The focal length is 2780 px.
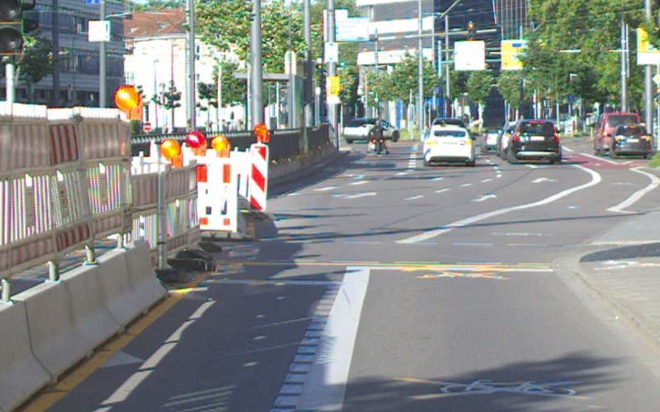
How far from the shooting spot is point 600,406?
15.2 metres

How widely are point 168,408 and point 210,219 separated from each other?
612 inches

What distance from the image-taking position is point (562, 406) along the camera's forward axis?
1513 cm

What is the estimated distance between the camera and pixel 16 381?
14181mm

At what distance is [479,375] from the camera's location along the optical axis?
668 inches

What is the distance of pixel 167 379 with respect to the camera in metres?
16.3

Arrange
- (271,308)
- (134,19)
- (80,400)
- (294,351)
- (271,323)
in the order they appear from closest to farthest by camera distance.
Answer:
(80,400) → (294,351) → (271,323) → (271,308) → (134,19)

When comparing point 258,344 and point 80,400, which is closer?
point 80,400

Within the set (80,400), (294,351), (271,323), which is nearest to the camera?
(80,400)

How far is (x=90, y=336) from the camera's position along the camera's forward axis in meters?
17.4

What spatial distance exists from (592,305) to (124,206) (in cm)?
451

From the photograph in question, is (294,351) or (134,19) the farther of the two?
(134,19)

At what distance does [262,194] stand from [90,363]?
19.2 metres

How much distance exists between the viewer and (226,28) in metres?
71.1

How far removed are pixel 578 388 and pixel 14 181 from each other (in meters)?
3.62

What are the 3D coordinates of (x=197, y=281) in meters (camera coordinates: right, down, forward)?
(-1.20, 0.68, 25.25)

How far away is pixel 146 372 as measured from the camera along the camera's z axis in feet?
55.3

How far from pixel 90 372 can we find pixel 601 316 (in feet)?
20.6

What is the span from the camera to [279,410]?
14793mm

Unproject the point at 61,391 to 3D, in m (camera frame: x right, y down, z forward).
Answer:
(-1.49, 1.02, 15.52)

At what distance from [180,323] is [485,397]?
5.10 metres

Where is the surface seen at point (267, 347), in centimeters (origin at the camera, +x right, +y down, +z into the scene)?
(-43, 95, 1888)

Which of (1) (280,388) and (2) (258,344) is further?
(2) (258,344)
